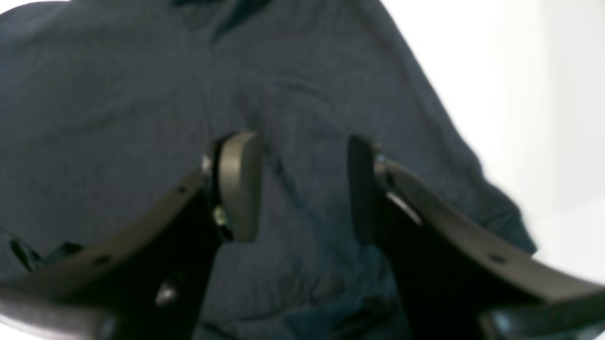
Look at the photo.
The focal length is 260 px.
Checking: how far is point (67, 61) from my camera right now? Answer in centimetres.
20.8 centimetres.
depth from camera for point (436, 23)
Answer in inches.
6.9 inches.
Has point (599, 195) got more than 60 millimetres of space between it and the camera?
Yep.
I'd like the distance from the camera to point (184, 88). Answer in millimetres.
192 millimetres.
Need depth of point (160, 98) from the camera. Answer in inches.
7.6 inches.
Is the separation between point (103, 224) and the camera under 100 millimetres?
Nope.
